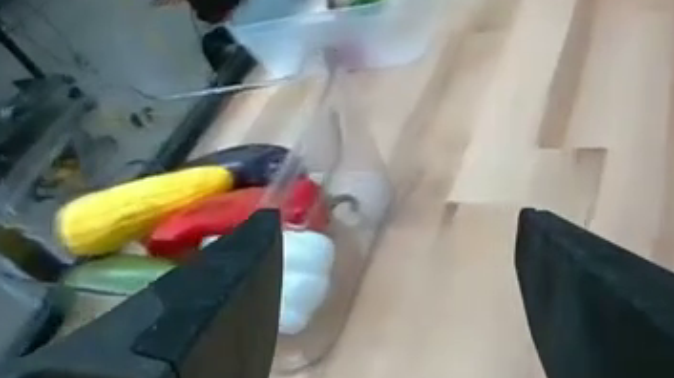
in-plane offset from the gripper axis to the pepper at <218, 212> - 0.092 m to the left, 0.132 m down
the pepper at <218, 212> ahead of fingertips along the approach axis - 0.256 m
